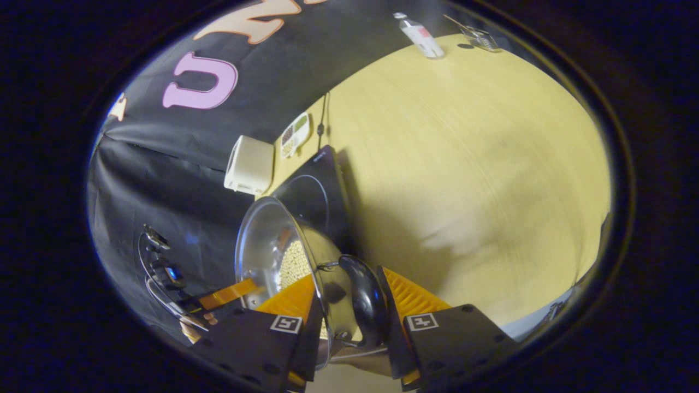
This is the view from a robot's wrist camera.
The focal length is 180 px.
what depth is the spot at (495, 227) at
Reply in plain English. I'd estimate 17.4 cm.
Estimate the true distance between the spot at (411, 115) and the spot at (308, 121). Reply in plain English. I'd say 34.8 cm.
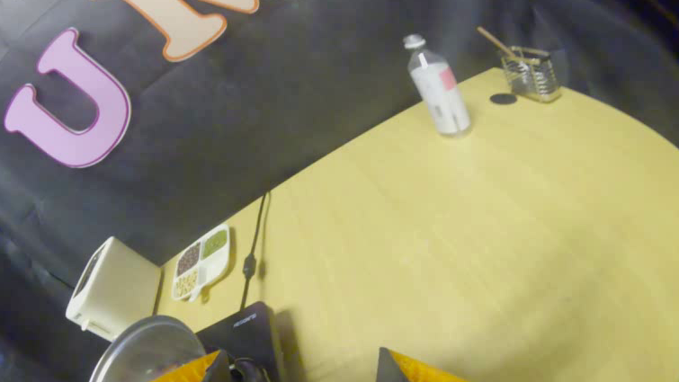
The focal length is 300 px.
what depth is the spot at (258, 167) at
Reply in plain English. I'd estimate 55.8 cm.
Estimate the true distance between the spot at (305, 59) and the spot at (452, 213). Reply in plain English. I'd say 37.4 cm.
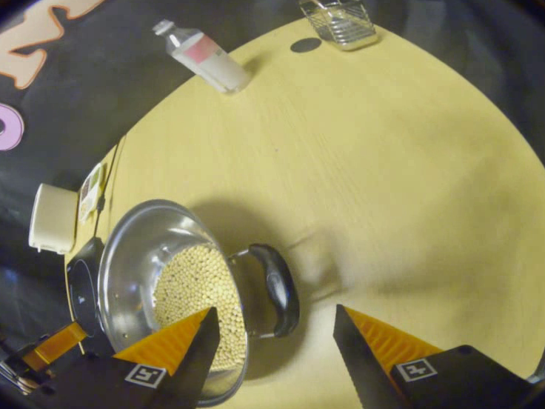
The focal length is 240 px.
what depth is the spot at (245, 220) at
Reply in plain English. I'd estimate 26.5 cm.
Estimate the true distance between the spot at (257, 79) and the spot at (444, 251). Reply in plain English. I'd say 36.4 cm.
